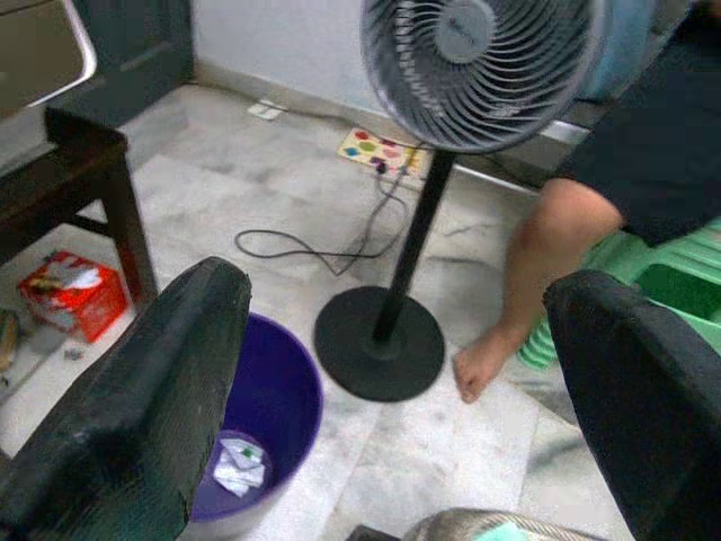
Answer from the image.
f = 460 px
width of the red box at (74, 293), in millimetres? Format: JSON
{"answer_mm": 159}

